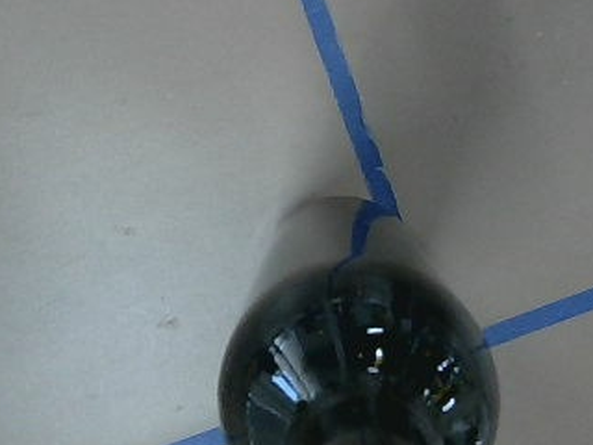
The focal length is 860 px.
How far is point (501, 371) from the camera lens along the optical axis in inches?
15.42

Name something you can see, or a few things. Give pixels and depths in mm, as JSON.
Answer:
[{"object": "bottle", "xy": [354, 340], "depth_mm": 205}]

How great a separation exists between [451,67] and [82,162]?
0.538 ft

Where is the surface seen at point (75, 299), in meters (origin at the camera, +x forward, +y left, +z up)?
(0.384, 0.098, -0.034)

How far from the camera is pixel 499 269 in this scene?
15.05 inches

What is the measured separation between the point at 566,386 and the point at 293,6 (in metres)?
0.211

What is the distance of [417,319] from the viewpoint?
0.685ft

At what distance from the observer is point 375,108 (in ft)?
1.206

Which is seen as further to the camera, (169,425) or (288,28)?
(169,425)

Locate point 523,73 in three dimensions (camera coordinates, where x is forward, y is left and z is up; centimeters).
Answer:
(36.5, -9.8, 6.4)

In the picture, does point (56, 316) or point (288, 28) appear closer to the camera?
point (288, 28)

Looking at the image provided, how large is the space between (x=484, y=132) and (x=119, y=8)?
164mm

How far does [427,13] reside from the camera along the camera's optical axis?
14.17 inches

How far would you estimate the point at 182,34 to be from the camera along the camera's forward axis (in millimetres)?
361

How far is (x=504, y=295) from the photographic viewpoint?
0.385 m

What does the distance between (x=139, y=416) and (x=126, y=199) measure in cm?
10.1

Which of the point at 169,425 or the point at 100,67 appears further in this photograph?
the point at 169,425

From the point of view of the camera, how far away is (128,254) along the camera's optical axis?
380mm
